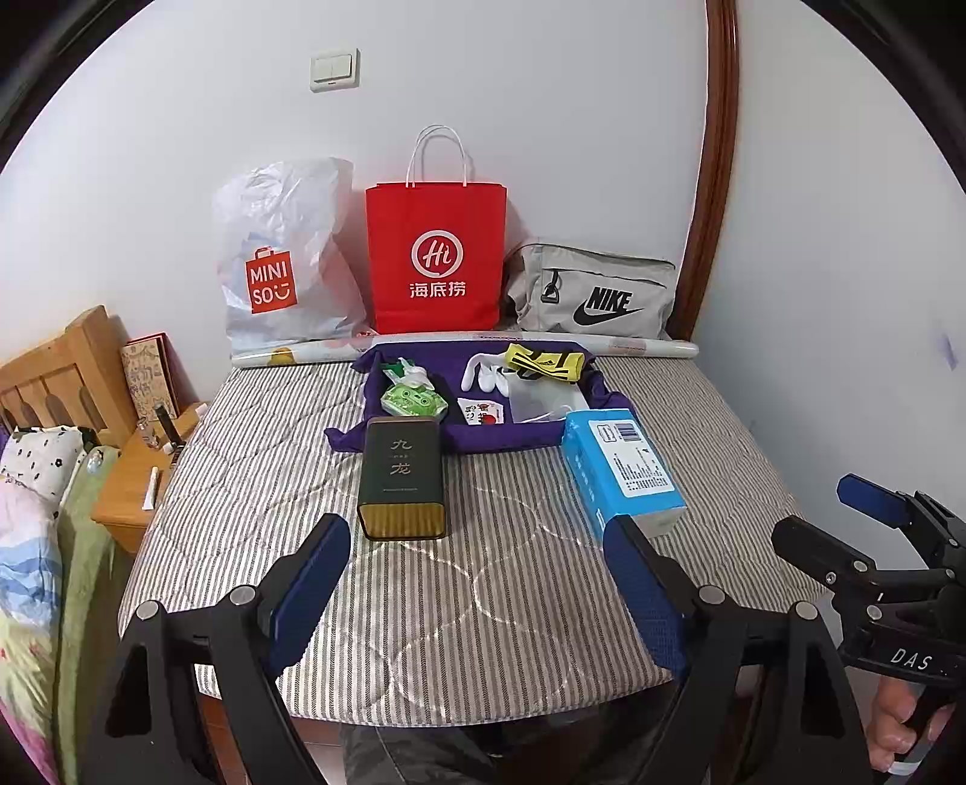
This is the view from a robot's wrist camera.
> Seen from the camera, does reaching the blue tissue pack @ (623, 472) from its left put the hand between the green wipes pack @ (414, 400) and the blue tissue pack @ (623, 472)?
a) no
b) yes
b
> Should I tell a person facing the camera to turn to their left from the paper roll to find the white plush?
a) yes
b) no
b
